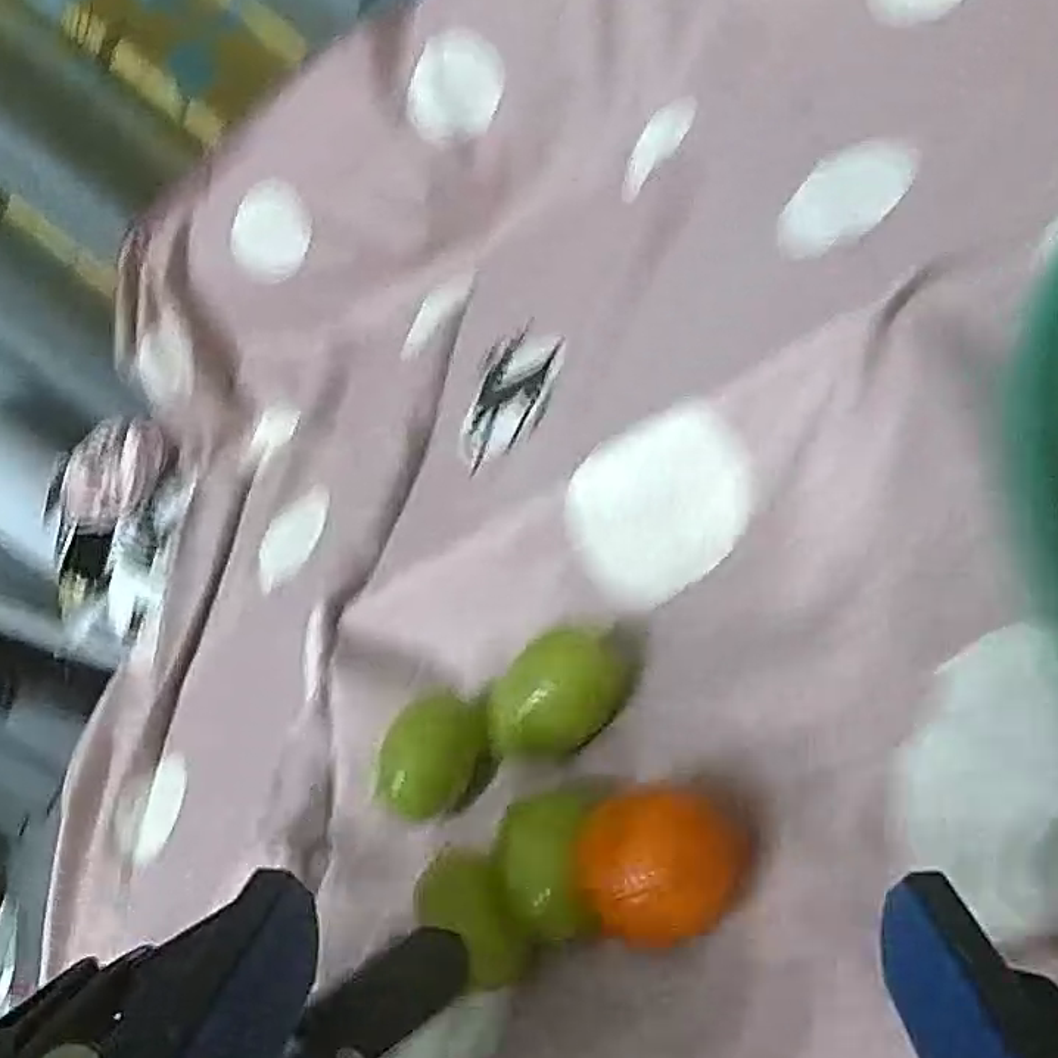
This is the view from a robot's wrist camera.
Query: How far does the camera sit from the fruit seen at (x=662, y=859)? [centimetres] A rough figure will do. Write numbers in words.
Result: twenty-one centimetres
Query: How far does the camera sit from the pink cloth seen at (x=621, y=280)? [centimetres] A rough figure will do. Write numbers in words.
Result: forty-four centimetres
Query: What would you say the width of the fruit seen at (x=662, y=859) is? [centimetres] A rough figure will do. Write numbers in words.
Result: four centimetres
